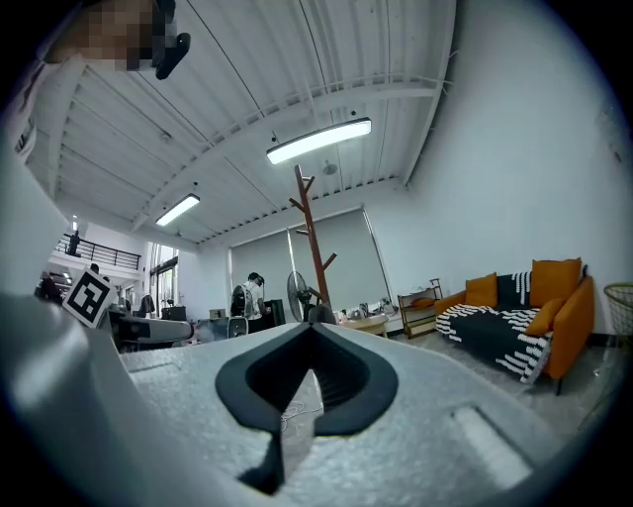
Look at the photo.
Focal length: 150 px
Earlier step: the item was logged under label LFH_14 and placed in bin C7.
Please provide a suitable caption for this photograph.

A gripper's fisheye view of a spacious white room with colourful seating.

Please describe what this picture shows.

A wide-angle view past a dark gripper shows a bright white room with a ribbed ceiling, an orange sofa, a wooden coat stand, a fan and a person in the background.

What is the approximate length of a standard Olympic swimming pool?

A standard Olympic swimming pool is 50 metres long.

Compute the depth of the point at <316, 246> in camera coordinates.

0.6 m

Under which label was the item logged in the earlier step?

LFH_14

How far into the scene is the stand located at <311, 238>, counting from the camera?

0.6 m

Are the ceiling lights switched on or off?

The ceiling lights are switched on.

